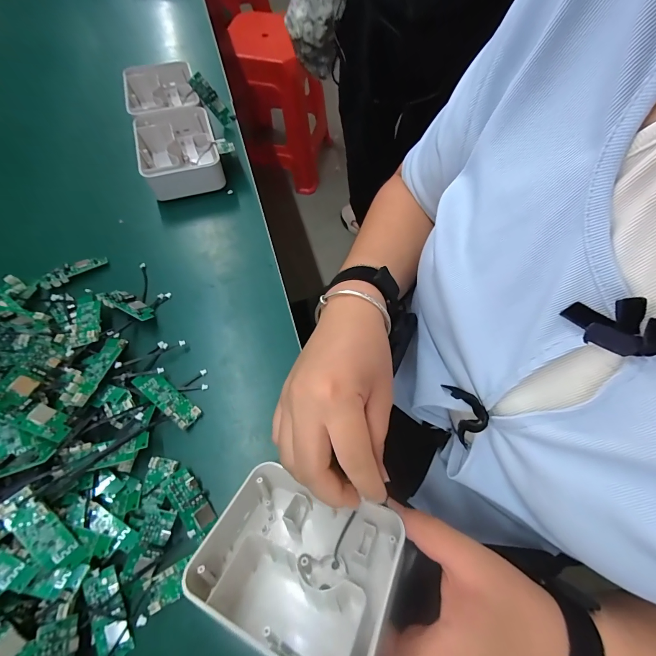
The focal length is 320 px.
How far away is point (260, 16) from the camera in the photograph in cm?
101.8

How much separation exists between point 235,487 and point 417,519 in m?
0.161

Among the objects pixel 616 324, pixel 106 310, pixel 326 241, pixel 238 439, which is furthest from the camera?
pixel 326 241

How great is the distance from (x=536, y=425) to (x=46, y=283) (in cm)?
48.4

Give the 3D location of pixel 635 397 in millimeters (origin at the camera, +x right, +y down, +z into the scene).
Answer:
(154, 35, 160)

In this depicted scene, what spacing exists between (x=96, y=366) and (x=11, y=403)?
0.063 metres

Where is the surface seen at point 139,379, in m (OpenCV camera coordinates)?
(-0.183, 0.050, 0.310)

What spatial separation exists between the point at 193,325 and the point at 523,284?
12.51 inches

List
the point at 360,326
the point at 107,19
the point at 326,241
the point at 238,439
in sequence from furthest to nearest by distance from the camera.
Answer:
the point at 326,241 > the point at 107,19 > the point at 238,439 > the point at 360,326

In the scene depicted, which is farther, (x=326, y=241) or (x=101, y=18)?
(x=326, y=241)

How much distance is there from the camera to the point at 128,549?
10.04 inches

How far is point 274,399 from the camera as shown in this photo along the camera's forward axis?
323mm

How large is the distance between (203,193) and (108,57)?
2.575 feet

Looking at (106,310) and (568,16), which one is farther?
(106,310)

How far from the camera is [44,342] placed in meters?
0.298

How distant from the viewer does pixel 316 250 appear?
1.329 m

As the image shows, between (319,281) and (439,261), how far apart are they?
1247 millimetres

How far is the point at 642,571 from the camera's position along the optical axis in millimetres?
174

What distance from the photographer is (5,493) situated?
24.1 centimetres

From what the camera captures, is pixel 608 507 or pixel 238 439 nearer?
pixel 608 507

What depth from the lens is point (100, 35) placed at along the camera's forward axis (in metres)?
0.785

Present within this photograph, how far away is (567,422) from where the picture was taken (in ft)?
0.588

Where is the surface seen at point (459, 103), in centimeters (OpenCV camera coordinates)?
(10.2, -17.3, 24.6)
